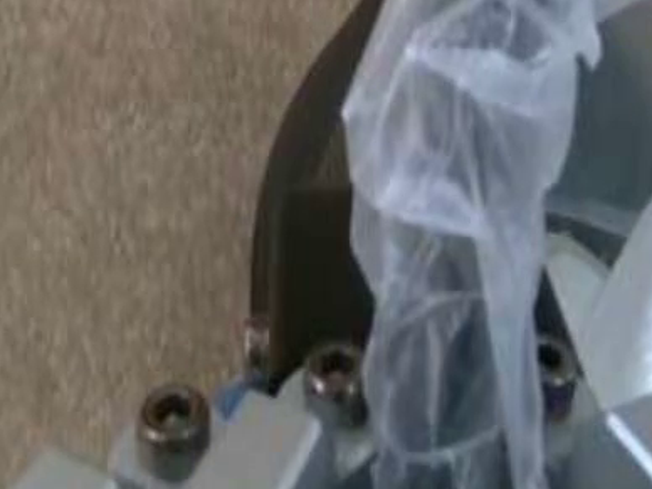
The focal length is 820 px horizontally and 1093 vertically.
Looking at this photo, what's the depth of point 135,66, in mm? Tell me briefly.
Point 135,66 is at a depth of 395 mm.
Estimate how far from the lens point 69,372 is. Measure in mm. Tell me briefly.
The range from the camera to point 69,372 is 372 mm.
Roughly how far is point 27,330 from point 15,34 in the actual scene, in mm? Tell me briefly.
The distance from point 27,330 to point 15,34 is 106 mm.
What's the depth to point 15,34, in mm? Tell me briefly.
Point 15,34 has a depth from the camera of 384 mm.
What is the depth value of point 27,330, in mm? Use a full sentence.
The estimated depth of point 27,330 from the camera is 370 mm.
